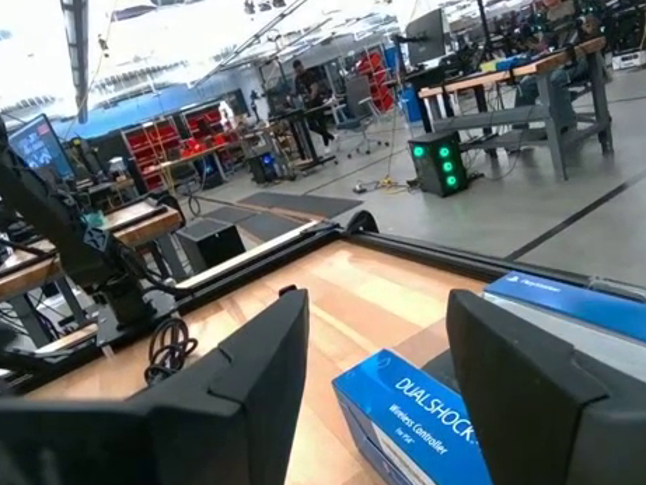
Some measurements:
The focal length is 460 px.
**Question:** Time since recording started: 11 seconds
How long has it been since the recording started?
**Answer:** It has been 11 seconds since the recording started.

**Question:** Using depth, how far is point (458, 306) from the spot @ (451, 422)? In meters, please.
**Answer:** 0.180

**Question:** Can you see whether the spot @ (451, 422) or point (458, 306) is farther from the camera?
**Answer:** spot @ (451, 422)

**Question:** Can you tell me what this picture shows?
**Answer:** It shows a gripper's two dark fingers over a wooden tabletop with blue PlayStation-branded boxes on it, in a large, busy workshop.

**Question:** Find the distance between point (531, 411) and the camera. In meters, please.
**Answer:** 0.067

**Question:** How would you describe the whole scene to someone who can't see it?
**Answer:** A gripper with dark fingers reaches over a light wooden table that holds blue and white boxes, one of them labelled as a DualShock wireless controller, and a coiled black cable. Beyond the table is a bright workshop with a grey floor, wooden-topped workbenches, monitors and red shelving. A computer tower glows green on the floor, and a person in dark clothes is in the background.

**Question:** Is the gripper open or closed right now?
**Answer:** The gripper is open, with a gap between its two dark fingers.

